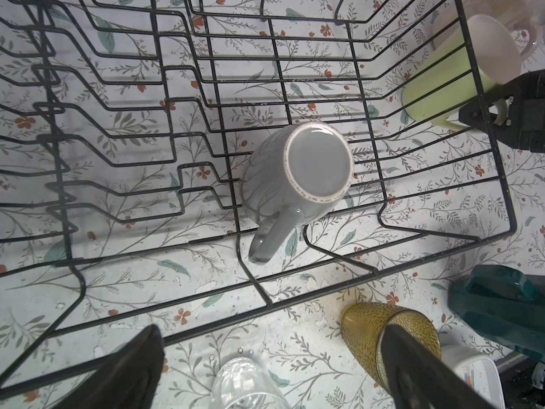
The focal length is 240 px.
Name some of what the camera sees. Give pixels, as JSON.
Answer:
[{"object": "yellow-green ceramic mug", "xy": [444, 77]}]

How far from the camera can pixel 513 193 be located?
1.236 ft

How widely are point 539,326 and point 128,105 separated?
1.501 ft

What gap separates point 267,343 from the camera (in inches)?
10.29

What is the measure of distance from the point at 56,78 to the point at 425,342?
433 millimetres

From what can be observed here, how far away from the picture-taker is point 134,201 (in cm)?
24.2

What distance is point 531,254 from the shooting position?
14.83 inches

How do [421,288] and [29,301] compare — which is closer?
[29,301]

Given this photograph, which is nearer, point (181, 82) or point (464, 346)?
point (181, 82)

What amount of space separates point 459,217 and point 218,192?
342 millimetres

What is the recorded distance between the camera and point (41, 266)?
0.218 metres

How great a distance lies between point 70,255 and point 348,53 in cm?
38.5

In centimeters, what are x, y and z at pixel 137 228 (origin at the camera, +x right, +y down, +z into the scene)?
(-13.2, 2.2, 24.1)

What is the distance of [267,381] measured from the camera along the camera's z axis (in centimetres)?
24.8

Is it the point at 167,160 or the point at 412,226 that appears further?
the point at 412,226

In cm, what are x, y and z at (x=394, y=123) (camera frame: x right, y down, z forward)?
(16.9, -10.6, 32.7)

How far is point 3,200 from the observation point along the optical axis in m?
0.217

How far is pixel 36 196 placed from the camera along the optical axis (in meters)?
0.223
